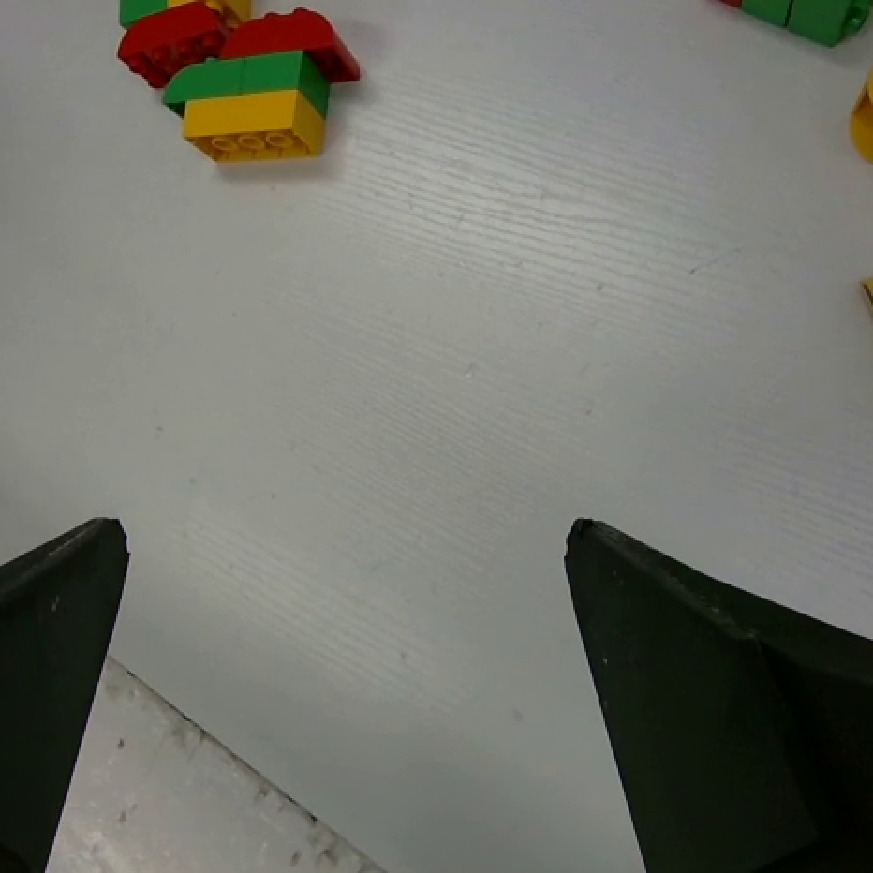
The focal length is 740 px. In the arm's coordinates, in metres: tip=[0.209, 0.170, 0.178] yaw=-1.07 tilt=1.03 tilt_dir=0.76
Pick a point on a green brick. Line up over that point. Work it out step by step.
Green brick: at (287, 70)
Spot straight below the gripper: (516, 525)
Gap right in the image ≈ -0.093 m
Gap up in the image ≈ 0.212 m
Image right, in the arm's axes = (cos(yaw), sin(yaw)) = (cos(-1.07), sin(-1.07)) = (0.480, -0.877)
Image up, in the arm's axes = (-sin(yaw), cos(yaw)) = (0.877, 0.480)
Move = gap right × image right + gap up × image up = -0.093 × (0.480, -0.877) + 0.212 × (0.877, 0.480) = (0.141, 0.183) m
New position = tip + move = (0.209, 0.170) + (0.141, 0.183) = (0.350, 0.353) m
Distance to move = √(0.141² + 0.183²) = 0.231 m
Lined up already (within 0.02 m)? 0.231 ≥ 0.02, so no
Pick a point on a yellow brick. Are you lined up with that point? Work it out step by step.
Yellow brick: at (276, 124)
Spot straight below the gripper: (516, 525)
Gap right in the image ≈ -0.099 m
Gap up in the image ≈ 0.186 m
Image right, in the arm's axes = (cos(yaw), sin(yaw)) = (cos(-1.07), sin(-1.07)) = (0.480, -0.877)
Image up, in the arm's axes = (-sin(yaw), cos(yaw)) = (0.877, 0.480)
Move = gap right × image right + gap up × image up = -0.099 × (0.480, -0.877) + 0.186 × (0.877, 0.480) = (0.116, 0.176) m
New position = tip + move = (0.209, 0.170) + (0.116, 0.176) = (0.325, 0.346) m
Distance to move = √(0.116² + 0.176²) = 0.211 m
Lined up (within 0.02 m)? 0.211 ≥ 0.02, so no
